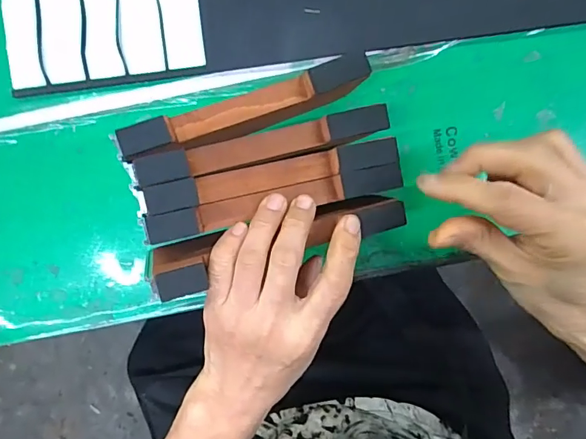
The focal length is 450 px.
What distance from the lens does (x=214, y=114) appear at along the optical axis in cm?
25.3

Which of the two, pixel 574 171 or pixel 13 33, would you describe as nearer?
pixel 574 171

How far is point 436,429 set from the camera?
36.2 cm

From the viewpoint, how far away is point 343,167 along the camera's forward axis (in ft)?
0.86

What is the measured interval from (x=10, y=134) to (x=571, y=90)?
390 millimetres

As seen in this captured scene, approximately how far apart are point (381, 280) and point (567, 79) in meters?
0.22

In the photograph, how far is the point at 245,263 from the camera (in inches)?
9.38

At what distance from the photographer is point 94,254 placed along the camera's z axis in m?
0.31

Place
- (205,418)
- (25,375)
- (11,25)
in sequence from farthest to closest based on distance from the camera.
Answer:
(25,375) → (11,25) → (205,418)

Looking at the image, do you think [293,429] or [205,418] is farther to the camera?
[293,429]

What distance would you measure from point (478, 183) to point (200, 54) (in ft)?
0.65

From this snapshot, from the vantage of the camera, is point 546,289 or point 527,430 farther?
point 527,430

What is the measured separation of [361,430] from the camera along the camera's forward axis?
269mm

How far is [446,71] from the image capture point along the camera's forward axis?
316mm

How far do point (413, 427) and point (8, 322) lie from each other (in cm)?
32.3

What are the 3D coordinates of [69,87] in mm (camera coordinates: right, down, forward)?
(-159, -94, 303)

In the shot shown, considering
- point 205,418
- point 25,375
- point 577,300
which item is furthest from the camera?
point 25,375

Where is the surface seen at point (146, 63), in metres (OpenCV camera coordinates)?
(-0.103, -0.108, 0.303)

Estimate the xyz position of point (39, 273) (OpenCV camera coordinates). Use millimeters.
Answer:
(-185, 39, 307)

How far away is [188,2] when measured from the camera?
0.987ft

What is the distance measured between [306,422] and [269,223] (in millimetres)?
163

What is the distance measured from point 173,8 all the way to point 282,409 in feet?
1.07

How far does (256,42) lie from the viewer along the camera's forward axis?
1.008 ft
